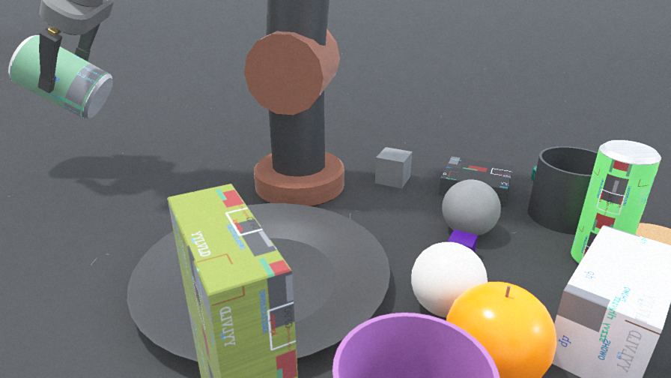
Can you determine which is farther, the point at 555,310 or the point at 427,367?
the point at 555,310

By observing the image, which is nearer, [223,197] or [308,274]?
[223,197]

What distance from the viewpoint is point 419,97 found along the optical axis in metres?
1.065

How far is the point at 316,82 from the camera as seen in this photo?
0.559 metres

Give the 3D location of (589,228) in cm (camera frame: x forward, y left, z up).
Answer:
(49.8, -26.3, -4.1)

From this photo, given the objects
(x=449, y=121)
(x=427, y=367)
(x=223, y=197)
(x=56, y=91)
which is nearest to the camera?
(x=223, y=197)

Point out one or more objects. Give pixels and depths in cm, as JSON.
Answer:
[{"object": "cube", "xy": [393, 167], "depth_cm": 67.6}, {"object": "mug", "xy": [561, 187], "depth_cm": 56.1}, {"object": "ball", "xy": [445, 275], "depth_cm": 41.8}, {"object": "box", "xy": [477, 172], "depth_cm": 66.9}]

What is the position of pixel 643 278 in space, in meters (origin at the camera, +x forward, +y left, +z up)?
(0.384, -0.245, -0.071)

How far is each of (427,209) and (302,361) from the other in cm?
29.5

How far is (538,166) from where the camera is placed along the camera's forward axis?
0.588 metres

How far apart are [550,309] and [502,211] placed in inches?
7.34

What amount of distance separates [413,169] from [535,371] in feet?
1.400

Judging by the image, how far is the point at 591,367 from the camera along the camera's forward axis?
381 millimetres

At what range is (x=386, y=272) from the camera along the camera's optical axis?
48.3 centimetres

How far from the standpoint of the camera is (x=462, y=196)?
54.3cm

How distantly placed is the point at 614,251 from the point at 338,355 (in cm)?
28.3

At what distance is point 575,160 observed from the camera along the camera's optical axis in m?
0.619

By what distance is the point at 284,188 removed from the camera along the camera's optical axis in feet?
2.037
